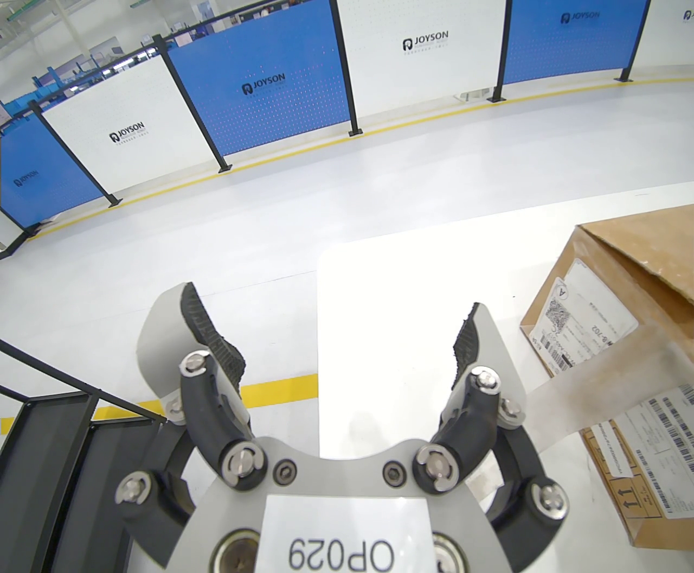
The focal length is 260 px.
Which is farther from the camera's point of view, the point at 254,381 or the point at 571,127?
the point at 571,127

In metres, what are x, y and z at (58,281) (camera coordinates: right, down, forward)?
(-2.353, -0.099, 2.029)

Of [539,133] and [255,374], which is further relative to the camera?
[539,133]

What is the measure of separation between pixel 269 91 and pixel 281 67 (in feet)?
0.74

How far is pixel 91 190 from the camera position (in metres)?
2.74

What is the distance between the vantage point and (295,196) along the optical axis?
2.07 m

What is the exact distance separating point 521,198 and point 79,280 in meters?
3.25

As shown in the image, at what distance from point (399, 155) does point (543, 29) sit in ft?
5.74

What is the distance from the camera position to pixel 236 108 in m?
2.33

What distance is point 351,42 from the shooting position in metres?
2.04

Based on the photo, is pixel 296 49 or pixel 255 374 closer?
pixel 255 374

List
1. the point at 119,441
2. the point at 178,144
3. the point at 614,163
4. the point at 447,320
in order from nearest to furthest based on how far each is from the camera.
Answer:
the point at 447,320 < the point at 119,441 < the point at 614,163 < the point at 178,144

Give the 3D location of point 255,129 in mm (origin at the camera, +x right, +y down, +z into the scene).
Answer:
(-807, -1606, 2482)

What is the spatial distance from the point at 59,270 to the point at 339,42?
10.219ft

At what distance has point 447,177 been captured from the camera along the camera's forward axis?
5.953 feet

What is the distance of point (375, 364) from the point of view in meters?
0.35

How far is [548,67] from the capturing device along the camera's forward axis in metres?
2.23

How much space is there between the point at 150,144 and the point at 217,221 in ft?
4.42

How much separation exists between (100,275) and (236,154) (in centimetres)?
175.2

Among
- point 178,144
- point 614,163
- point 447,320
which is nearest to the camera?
point 447,320

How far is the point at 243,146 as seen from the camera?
2589 millimetres

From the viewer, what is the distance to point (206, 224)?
207.5 centimetres

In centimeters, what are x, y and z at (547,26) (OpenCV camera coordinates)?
(184.2, -234.6, 197.2)
